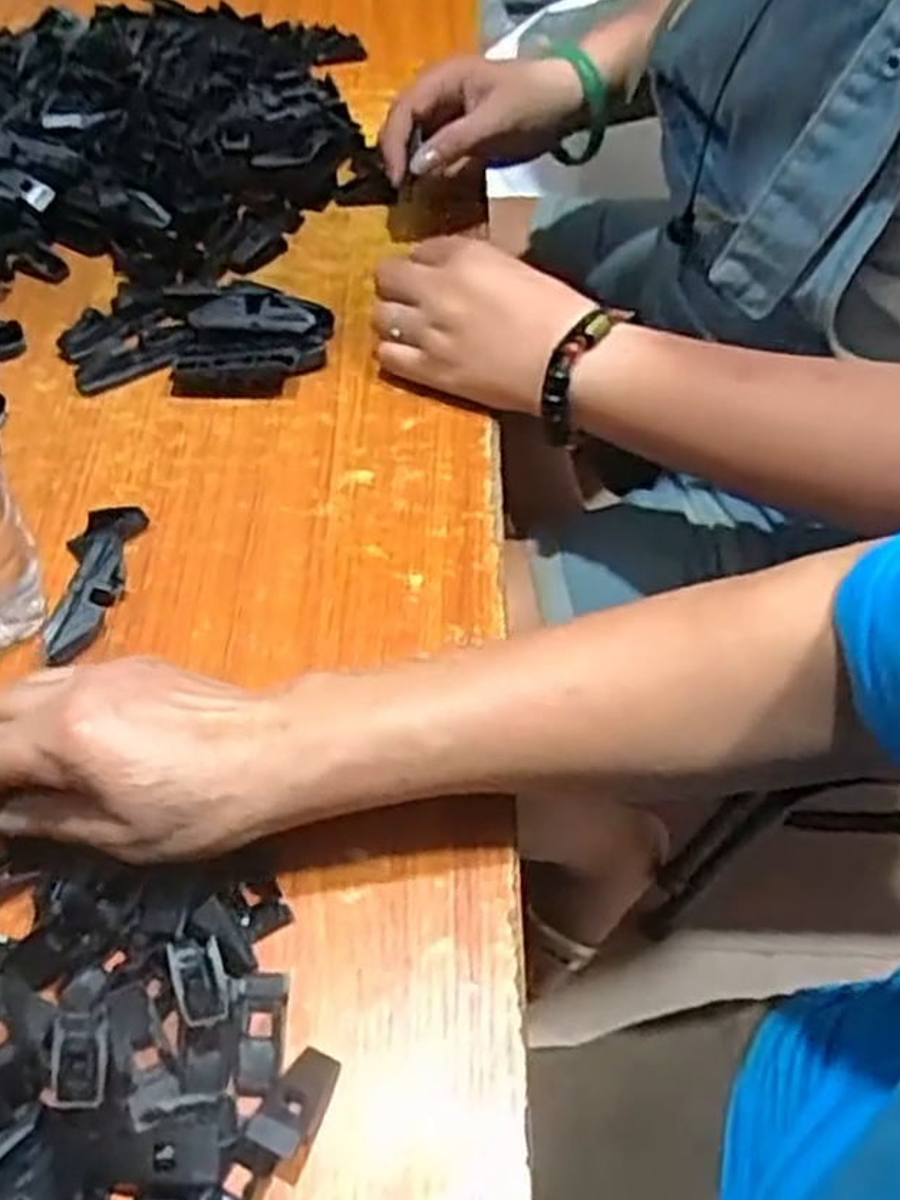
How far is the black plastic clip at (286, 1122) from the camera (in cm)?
35.6
